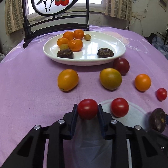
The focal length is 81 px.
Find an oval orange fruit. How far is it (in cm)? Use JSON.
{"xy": [68, 80], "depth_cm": 12.8}
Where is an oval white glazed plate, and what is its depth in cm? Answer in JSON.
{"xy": [101, 43], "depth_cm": 26.6}
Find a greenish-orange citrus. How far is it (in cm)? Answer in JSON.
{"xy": [110, 78], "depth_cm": 12.9}
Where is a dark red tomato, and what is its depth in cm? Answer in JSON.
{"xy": [121, 66], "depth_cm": 15.7}
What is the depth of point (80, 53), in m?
0.22
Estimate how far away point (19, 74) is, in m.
0.17
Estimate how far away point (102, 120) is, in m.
0.08
